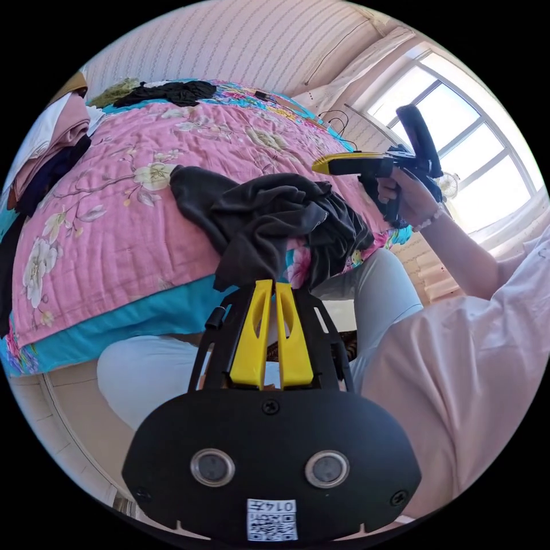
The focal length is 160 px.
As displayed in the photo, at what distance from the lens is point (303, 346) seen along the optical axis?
7.3cm

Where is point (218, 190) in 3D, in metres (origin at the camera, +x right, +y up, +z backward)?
(-0.102, 0.157, -0.244)

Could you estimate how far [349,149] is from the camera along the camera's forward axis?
86.4 centimetres

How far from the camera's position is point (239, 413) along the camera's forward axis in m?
0.04

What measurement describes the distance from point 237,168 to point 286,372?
1.284ft

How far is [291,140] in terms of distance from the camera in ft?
1.62

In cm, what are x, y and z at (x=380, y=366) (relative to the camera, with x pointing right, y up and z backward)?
(12.1, -10.0, -15.0)

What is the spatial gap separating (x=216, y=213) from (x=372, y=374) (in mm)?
313

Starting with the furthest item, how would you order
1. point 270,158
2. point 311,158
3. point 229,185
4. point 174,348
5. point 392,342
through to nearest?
1. point 311,158
2. point 270,158
3. point 229,185
4. point 174,348
5. point 392,342

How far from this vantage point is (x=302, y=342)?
7.6 centimetres

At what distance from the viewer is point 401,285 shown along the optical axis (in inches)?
13.77

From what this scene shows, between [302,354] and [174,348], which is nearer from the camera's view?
[302,354]

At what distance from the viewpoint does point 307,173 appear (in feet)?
1.38

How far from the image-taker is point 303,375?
0.06 meters

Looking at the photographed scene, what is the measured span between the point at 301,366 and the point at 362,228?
446 mm

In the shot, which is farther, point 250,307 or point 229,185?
point 229,185

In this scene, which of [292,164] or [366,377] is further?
[292,164]

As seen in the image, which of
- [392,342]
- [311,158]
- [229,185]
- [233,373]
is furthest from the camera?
[311,158]

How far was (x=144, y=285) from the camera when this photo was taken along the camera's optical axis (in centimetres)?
17.7

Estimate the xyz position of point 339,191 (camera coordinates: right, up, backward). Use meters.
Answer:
(0.201, 0.289, -0.455)

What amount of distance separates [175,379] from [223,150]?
1.538ft

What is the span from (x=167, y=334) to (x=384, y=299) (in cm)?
46.4

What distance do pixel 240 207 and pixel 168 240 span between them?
0.12 meters
